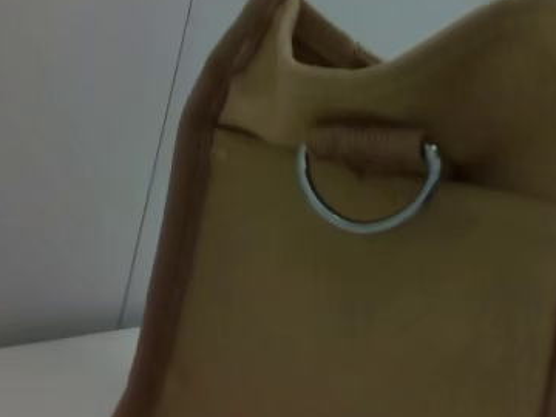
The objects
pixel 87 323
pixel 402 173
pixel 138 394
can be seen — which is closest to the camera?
pixel 402 173

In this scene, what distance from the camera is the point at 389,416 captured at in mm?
244

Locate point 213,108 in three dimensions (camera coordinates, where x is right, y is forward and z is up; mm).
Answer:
(-19, 273, 29)

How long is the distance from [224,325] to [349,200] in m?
0.06

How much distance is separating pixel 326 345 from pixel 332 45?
8.7cm

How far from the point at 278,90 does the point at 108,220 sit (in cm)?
35.1

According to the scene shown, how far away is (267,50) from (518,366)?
110 mm

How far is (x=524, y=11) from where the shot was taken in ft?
0.69

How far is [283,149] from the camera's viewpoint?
0.26 meters

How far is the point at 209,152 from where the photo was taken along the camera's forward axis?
274mm

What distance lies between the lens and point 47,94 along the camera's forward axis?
0.52 m

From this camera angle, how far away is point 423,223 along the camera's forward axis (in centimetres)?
23.9

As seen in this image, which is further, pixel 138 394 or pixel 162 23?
pixel 162 23

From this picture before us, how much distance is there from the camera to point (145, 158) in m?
0.60

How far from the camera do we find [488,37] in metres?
0.22

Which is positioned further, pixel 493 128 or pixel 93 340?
pixel 93 340

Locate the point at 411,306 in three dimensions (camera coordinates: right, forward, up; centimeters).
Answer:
(3.4, 24.1, -2.5)

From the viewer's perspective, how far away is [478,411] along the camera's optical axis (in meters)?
0.23

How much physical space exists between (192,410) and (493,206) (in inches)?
4.43

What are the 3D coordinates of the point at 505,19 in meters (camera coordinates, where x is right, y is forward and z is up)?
(0.052, 0.214, 0.043)

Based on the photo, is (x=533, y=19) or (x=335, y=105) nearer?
(x=533, y=19)

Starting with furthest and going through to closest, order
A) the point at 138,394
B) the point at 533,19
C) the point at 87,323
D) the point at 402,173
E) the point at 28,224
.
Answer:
the point at 87,323 → the point at 28,224 → the point at 138,394 → the point at 402,173 → the point at 533,19

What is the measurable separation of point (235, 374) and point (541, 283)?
0.314 ft
